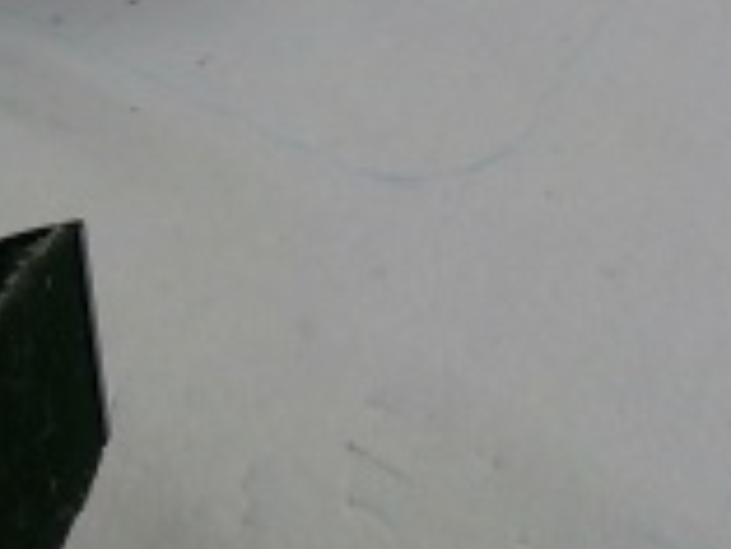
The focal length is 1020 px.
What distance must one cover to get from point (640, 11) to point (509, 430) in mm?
151

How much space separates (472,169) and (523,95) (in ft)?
0.107

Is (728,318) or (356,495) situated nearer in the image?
(356,495)

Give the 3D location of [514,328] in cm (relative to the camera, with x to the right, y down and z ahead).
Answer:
(3.0, 1.1, 20.1)

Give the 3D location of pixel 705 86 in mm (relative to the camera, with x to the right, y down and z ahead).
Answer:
(88, -49, 265)

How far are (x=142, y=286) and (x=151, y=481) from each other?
0.044 m

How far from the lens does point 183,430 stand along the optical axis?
176mm

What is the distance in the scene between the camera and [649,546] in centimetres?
17.2

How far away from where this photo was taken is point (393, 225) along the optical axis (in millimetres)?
216

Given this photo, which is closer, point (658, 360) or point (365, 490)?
point (365, 490)

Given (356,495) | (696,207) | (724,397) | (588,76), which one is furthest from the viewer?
(588,76)

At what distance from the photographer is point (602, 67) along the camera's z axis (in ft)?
0.868

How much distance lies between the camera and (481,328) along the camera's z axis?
200mm

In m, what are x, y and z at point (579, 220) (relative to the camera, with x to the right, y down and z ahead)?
(0.047, -0.012, 0.225)

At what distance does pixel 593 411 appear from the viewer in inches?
7.48

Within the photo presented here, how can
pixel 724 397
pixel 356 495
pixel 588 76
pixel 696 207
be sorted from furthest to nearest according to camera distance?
pixel 588 76 → pixel 696 207 → pixel 724 397 → pixel 356 495

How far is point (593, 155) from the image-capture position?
0.240 metres

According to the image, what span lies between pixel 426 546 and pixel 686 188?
0.116 metres

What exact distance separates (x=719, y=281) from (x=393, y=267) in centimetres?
7.1

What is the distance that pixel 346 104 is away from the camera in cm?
24.1

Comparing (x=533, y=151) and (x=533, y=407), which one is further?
(x=533, y=151)

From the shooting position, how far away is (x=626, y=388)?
0.194 m

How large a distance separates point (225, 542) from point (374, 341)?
5.1 cm
